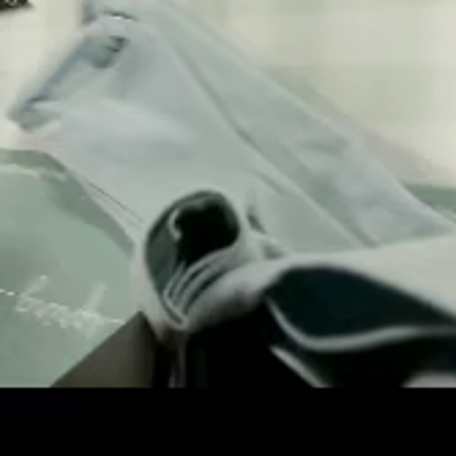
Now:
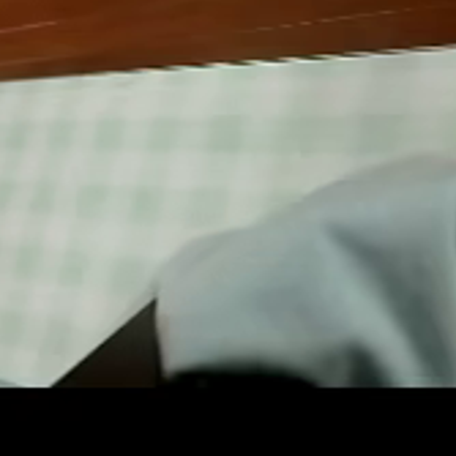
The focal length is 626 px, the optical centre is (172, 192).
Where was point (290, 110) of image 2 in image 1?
out of view
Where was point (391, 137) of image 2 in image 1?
out of view
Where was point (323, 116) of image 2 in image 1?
out of view
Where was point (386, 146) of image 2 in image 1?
out of view
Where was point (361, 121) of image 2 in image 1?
out of view
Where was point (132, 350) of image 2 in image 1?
on the gripper
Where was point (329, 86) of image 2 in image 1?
out of view
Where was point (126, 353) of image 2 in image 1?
on the gripper
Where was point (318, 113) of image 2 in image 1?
out of view
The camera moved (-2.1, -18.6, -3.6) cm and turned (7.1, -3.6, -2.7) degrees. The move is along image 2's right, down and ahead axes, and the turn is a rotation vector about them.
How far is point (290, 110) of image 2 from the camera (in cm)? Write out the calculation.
Match in image 1: out of view, so can't triangulate
Depth by eye ≈ 60.9 cm
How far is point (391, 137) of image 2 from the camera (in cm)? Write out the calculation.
Match in image 1: out of view, so can't triangulate
Depth by eye ≈ 54.6 cm
